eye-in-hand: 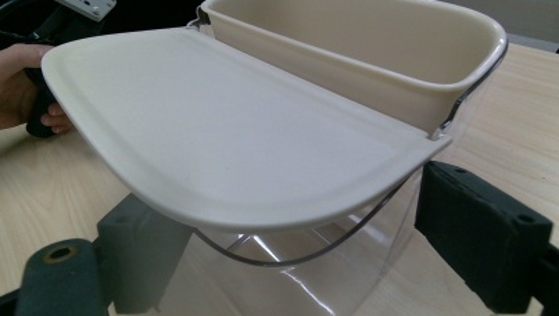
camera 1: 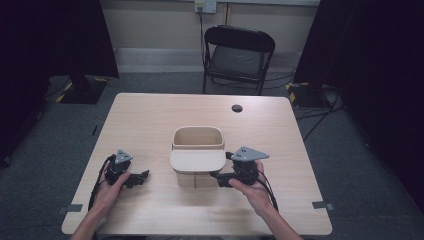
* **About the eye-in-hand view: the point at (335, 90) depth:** 12.8 centimeters
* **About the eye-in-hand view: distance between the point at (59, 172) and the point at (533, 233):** 35.8 centimeters
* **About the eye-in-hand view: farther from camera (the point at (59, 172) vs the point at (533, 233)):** the point at (59, 172)
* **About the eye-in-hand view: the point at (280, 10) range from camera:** 21.5 centimeters
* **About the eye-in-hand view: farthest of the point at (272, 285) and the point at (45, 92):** the point at (45, 92)
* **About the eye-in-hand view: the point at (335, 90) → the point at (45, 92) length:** 29.1 centimeters
